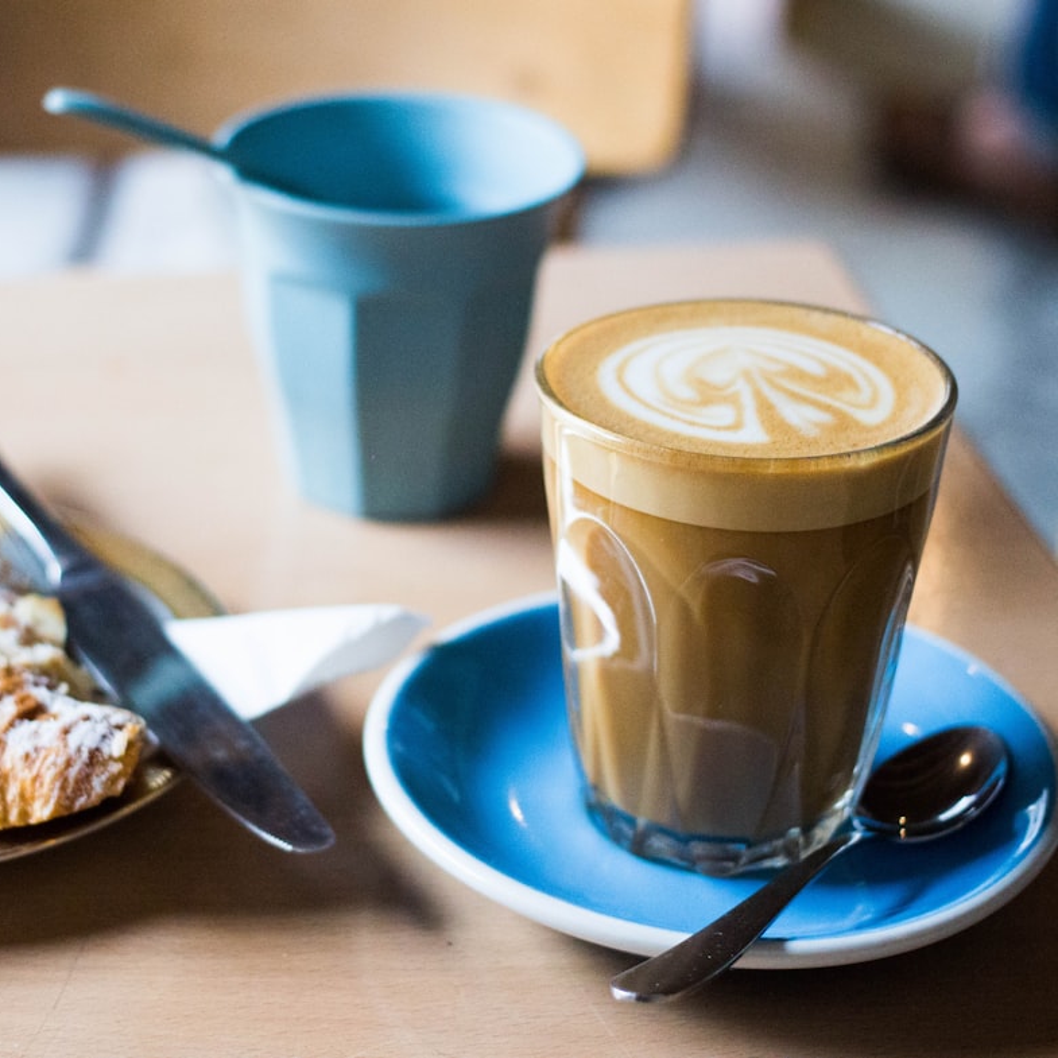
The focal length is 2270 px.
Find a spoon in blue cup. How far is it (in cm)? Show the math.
Position in the image: (159, 134)
Edges: (49, 93), (316, 196)
Span in the image = sqrt((316 - 49)^2 + (196 - 93)^2) = 286 px
Actual span ≈ 7.0 cm
Distance from the camera = focal length * actual span / span in the image = 2270 * 7.0 / 286 = 55.6 cm
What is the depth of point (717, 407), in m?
0.431
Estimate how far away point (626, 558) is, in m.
0.425
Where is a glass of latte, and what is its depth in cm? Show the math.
Position in the image: (733, 562)
Edges: (708, 872), (755, 305)
Span in the image = sqrt((755 - 708)^2 + (872 - 305)^2) = 569 px
Actual span ≈ 10.8 cm
Distance from the camera = focal length * actual span / span in the image = 2270 * 10.8 / 569 = 43.1 cm
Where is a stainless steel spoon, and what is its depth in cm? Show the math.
Position in the image: (882, 810)
Edges: (628, 1000), (999, 737)
Span in the image = sqrt((999 - 628)^2 + (1000 - 737)^2) = 455 px
Actual span ≈ 8.8 cm
Distance from the camera = focal length * actual span / span in the image = 2270 * 8.8 / 455 = 43.9 cm
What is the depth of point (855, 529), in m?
0.413
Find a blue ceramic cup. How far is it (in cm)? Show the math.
Position in the image: (395, 286)
Edges: (380, 518), (409, 93)
Span in the image = sqrt((409 - 380)^2 + (518 - 93)^2) = 426 px
Actual span ≈ 10.6 cm
Distance from the camera = focal length * actual span / span in the image = 2270 * 10.6 / 426 = 56.5 cm
